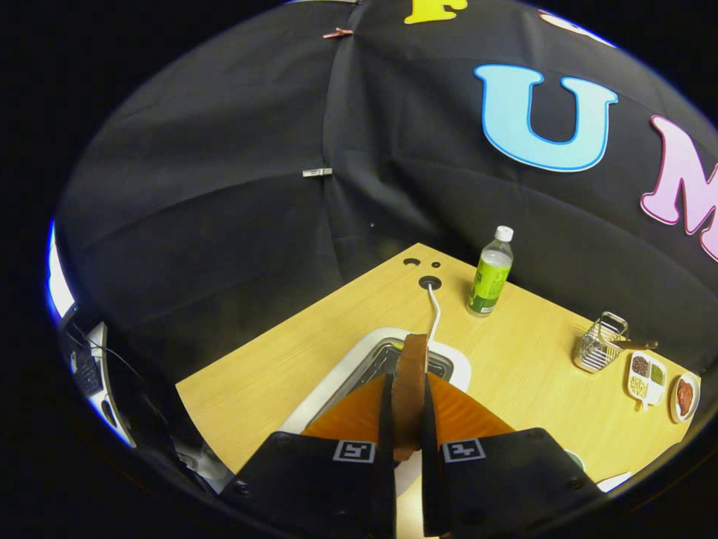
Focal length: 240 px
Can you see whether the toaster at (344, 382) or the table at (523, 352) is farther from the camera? The table
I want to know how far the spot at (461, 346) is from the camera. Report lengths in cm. Around 40.3 centimeters
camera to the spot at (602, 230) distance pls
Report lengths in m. Around 0.342 meters
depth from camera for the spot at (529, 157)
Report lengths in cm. Around 40.6 centimeters
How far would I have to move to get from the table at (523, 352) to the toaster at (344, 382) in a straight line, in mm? Around 370 millimeters
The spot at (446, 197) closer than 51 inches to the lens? Yes
